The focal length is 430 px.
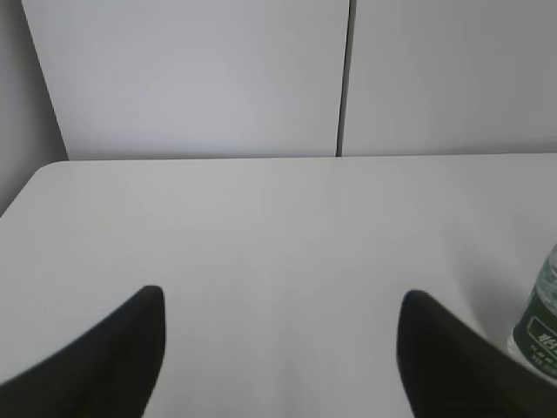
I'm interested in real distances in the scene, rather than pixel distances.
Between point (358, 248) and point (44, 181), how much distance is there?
1.356 feet

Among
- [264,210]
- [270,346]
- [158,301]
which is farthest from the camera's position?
[264,210]

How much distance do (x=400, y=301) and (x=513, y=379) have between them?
333mm

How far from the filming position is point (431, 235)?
47.9 cm

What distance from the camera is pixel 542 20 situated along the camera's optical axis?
1.818ft

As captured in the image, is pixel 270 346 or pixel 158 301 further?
pixel 270 346

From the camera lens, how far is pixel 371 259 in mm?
445

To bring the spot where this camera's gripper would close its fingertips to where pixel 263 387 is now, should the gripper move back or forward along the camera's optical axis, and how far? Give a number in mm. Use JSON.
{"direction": "forward", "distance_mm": 202}

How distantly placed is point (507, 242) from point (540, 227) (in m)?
0.055

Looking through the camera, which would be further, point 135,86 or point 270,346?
point 135,86

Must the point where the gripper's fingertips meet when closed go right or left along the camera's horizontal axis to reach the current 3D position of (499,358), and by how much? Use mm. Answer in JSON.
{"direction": "right", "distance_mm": 41}

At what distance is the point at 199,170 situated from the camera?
1.944ft

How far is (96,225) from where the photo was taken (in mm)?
485

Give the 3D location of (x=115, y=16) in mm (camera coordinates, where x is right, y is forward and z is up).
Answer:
(-195, 508, 213)

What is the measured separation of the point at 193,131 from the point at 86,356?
54.3cm

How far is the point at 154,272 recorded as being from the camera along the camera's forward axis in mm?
424

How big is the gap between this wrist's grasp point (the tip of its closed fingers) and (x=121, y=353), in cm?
4.7

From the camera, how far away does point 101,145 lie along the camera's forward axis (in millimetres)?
603

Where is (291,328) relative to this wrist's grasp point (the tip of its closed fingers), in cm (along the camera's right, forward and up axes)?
(0.6, 24.8, -8.1)

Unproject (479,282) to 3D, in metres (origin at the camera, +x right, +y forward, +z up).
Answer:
(0.192, 0.416, -0.083)

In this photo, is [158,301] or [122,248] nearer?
[158,301]

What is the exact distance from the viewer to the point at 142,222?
0.491 meters

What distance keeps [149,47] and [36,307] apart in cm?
32.4

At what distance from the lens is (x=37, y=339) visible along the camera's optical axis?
35.6 cm

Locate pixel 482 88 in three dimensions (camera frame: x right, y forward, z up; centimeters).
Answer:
(28.2, 60.2, 15.1)

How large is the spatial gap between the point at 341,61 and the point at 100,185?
1.157 feet

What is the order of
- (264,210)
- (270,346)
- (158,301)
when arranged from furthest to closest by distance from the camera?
(264,210) → (270,346) → (158,301)
